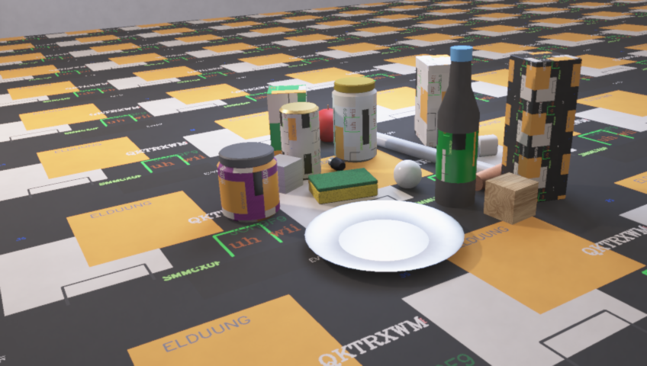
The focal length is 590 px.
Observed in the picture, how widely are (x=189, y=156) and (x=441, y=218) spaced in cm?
54.9

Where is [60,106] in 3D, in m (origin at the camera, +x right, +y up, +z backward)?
(-0.706, 0.206, -1.593)

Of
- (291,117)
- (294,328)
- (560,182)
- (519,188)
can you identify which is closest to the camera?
(294,328)

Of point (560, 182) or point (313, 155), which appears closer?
point (560, 182)

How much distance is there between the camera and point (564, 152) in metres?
0.867

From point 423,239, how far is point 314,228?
14.7 centimetres

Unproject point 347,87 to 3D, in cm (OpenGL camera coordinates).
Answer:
(4.2, 16.7, -103.3)

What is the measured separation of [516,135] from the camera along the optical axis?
88.1 cm

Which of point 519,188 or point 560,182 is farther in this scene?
point 560,182

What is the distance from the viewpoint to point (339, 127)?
106.8cm

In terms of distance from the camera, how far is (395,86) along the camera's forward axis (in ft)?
5.448

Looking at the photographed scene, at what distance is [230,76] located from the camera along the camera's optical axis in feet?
6.186

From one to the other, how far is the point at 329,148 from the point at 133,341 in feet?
2.108

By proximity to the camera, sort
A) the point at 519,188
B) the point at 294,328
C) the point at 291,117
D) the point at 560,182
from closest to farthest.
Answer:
the point at 294,328, the point at 519,188, the point at 560,182, the point at 291,117

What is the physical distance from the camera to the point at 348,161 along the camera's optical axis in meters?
1.083

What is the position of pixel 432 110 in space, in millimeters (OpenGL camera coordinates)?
(208, 137, -1124)

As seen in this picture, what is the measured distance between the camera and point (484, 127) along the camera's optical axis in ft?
4.127

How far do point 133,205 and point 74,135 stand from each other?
0.485 meters

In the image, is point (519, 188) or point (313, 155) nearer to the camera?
point (519, 188)

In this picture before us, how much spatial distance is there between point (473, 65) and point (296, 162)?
44.67 inches

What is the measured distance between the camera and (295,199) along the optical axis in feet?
3.068

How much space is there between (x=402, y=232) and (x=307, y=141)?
0.263m

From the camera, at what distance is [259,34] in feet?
9.234
